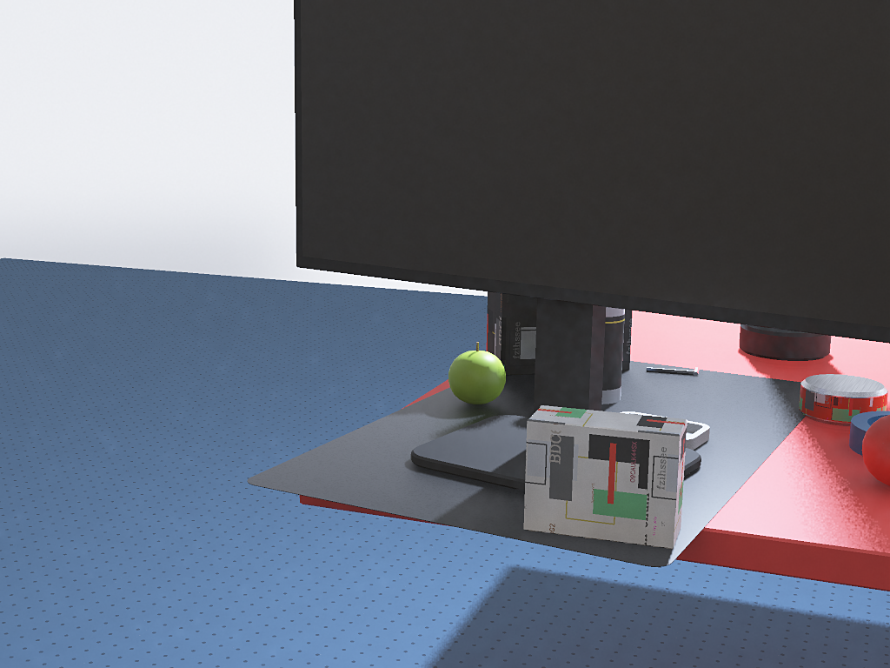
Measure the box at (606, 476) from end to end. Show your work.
Actual size ≈ 11.5 cm
Edges: (526, 469), (682, 484)
Apparent size = sqrt((682 - 526)^2 + (484 - 469)^2) = 157 px
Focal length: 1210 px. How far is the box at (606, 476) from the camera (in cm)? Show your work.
Distance = focal length * actual size / apparent size = 1210 * 11.5 / 157 = 88.6 cm
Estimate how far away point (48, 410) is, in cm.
378.5
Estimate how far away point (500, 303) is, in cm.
138.0
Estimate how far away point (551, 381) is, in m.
1.068
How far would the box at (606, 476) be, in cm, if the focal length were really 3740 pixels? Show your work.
Distance = focal length * actual size / apparent size = 3740 * 11.5 / 157 = 273.9 cm
